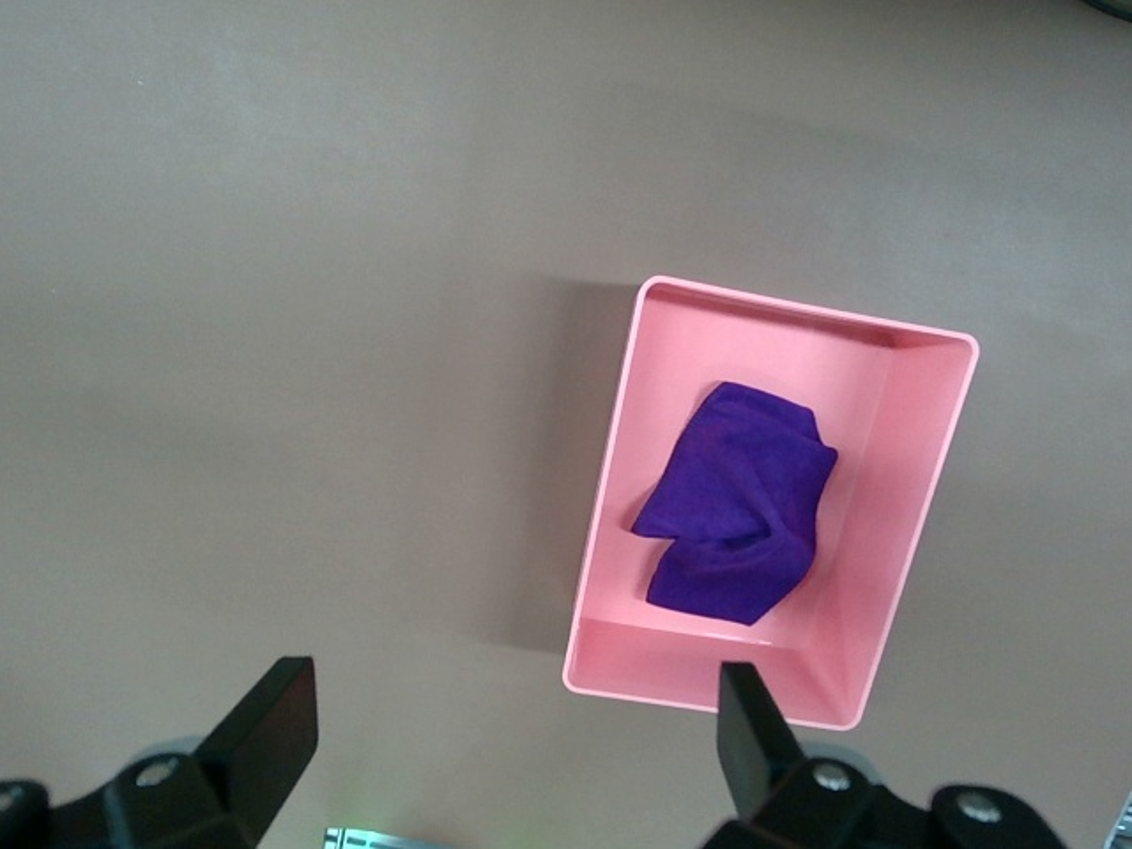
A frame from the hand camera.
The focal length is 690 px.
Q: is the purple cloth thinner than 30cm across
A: yes
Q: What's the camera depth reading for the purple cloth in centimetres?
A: 56.7cm
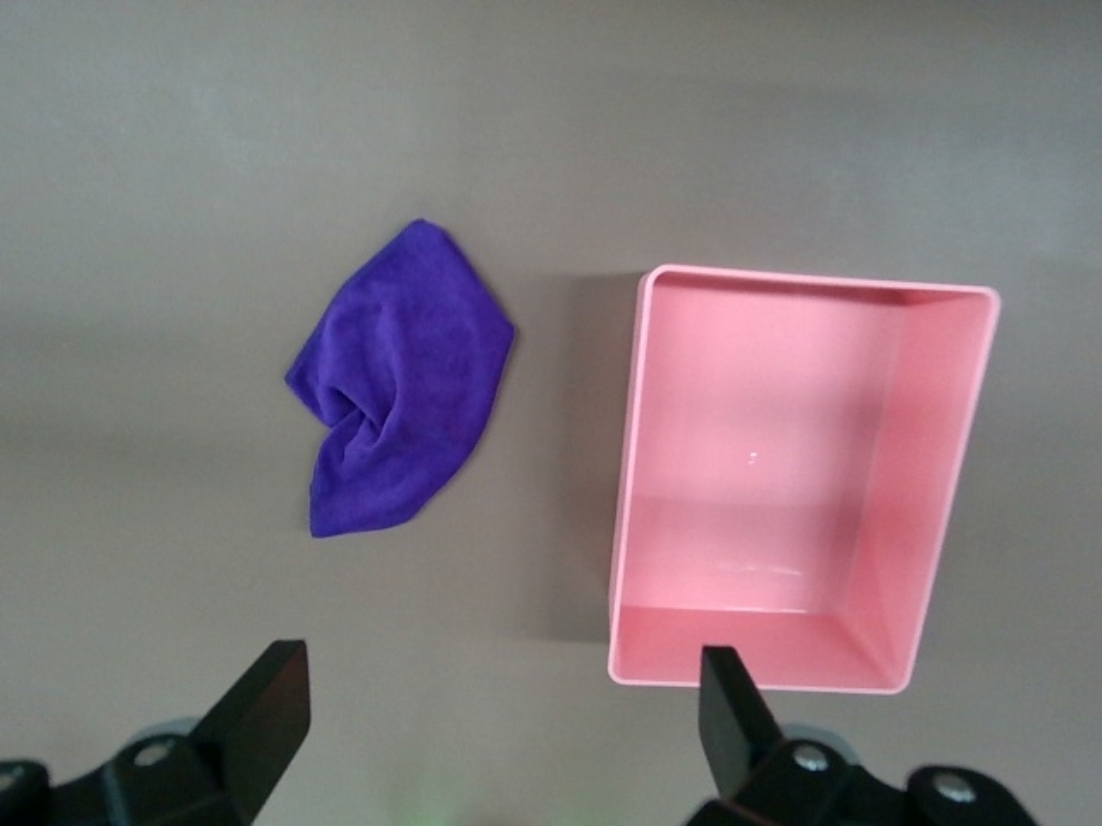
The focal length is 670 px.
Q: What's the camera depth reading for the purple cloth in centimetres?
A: 52.7cm
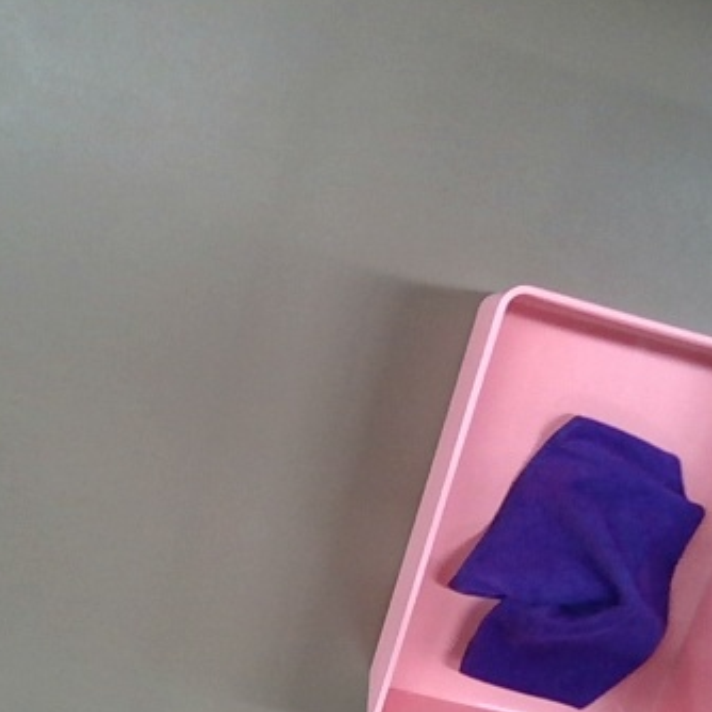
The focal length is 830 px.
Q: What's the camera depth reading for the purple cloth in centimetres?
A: 56.5cm
